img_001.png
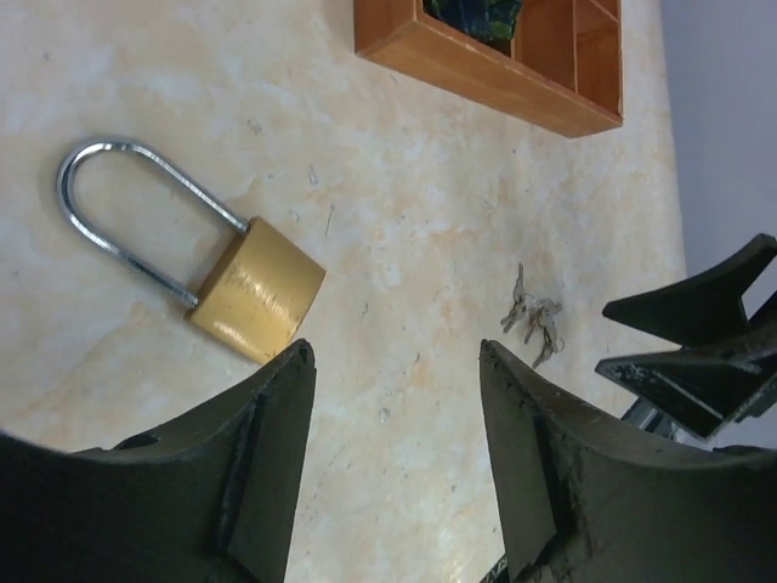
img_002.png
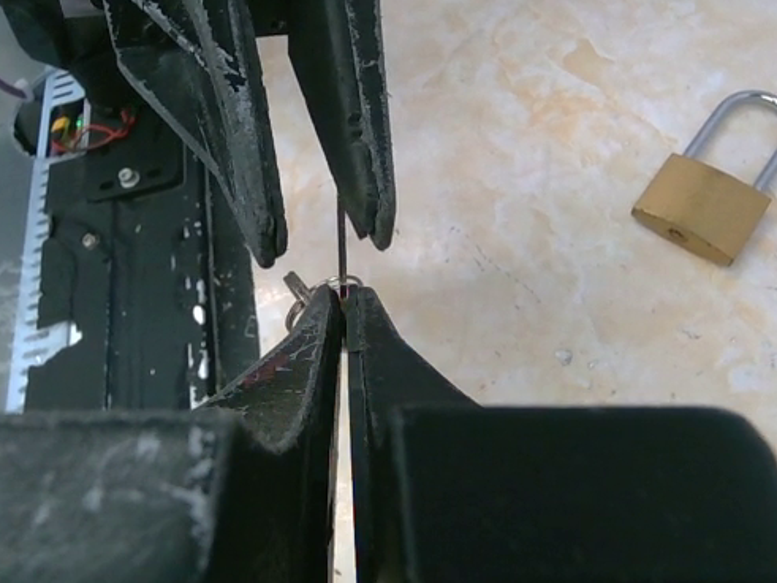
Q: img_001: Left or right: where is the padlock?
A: left
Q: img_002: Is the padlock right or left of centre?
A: right
